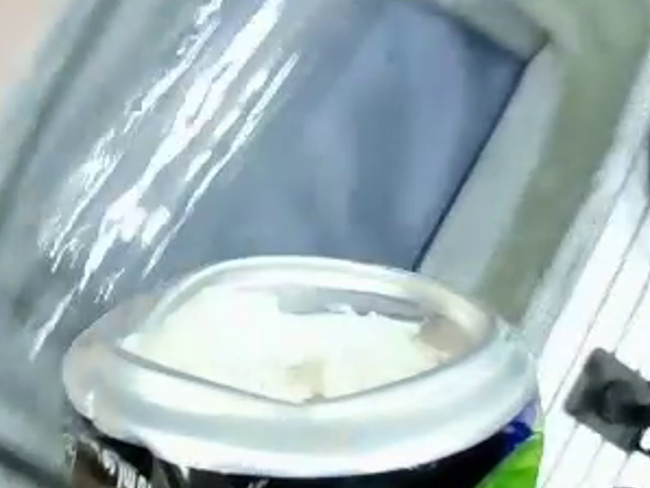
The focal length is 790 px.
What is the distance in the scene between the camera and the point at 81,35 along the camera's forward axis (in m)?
0.303

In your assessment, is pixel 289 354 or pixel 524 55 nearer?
pixel 289 354

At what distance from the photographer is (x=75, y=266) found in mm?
356

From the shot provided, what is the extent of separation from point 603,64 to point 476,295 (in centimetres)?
12.4

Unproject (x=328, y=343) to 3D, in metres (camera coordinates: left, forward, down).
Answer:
(-0.001, 0.111, 0.014)

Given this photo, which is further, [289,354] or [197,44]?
[197,44]

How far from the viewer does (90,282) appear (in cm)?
35.8

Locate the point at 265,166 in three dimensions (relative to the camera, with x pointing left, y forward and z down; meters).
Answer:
(0.028, 0.378, -0.037)

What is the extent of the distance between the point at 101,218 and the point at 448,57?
19.2 cm

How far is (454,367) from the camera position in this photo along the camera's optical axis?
10.6 cm

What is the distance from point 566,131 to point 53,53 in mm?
235

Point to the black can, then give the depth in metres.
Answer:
[302,480], 0.089 metres

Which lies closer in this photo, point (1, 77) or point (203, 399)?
point (203, 399)

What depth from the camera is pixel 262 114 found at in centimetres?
37.8

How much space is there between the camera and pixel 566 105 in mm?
375

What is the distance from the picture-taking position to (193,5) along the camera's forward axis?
0.368 meters

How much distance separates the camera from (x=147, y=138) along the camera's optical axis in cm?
36.4
